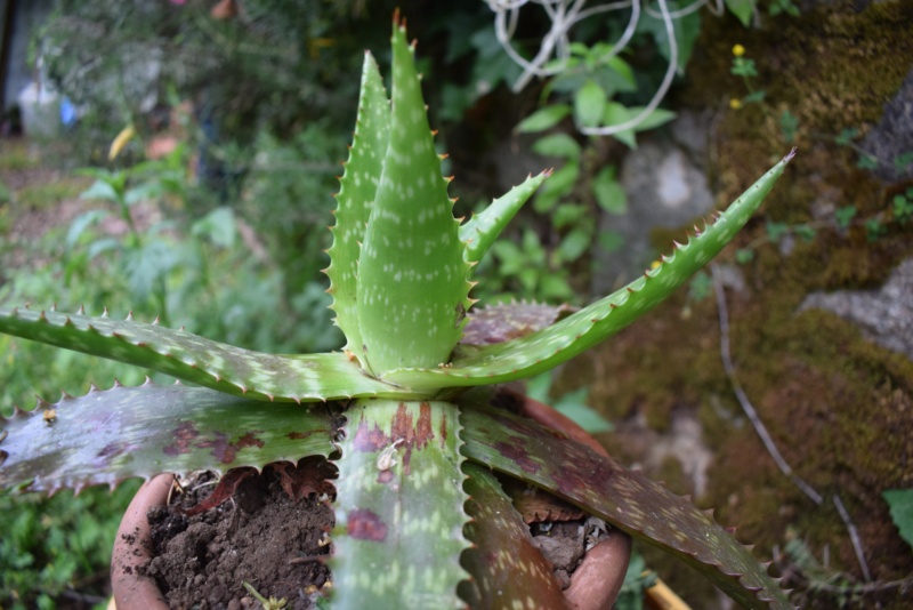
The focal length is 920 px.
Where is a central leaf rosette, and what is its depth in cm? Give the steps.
Position in the image: (396, 233)
Opposite edges: (396, 27), (403, 367)
Size in pixels = √((403 − 396)² + (367 − 27)²) = 340 px
True size ≈ 15.3 cm
Distance = focal length × true size / size in pixels = 920 × 15.3 / 340 = 41.4 cm
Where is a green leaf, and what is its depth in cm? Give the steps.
Position in the image: (598, 313)
Opposite edges: (413, 388), (793, 152)
Size in pixels = √((793 − 413)² + (388 − 152)²) = 447 px
True size ≈ 19.7 cm
Distance = focal length × true size / size in pixels = 920 × 19.7 / 447 = 40.5 cm
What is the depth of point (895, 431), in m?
0.585
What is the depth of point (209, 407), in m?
0.425
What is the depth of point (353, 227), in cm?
44.8
